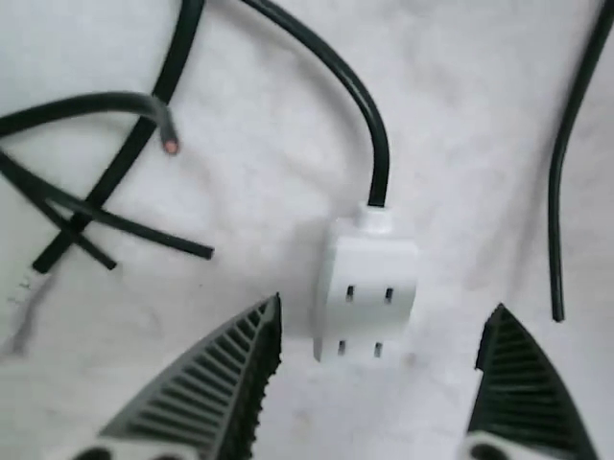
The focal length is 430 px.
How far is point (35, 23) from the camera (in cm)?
11.8
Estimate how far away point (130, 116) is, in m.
0.130
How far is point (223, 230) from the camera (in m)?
0.147
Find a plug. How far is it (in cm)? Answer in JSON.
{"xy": [367, 280], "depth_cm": 13.9}
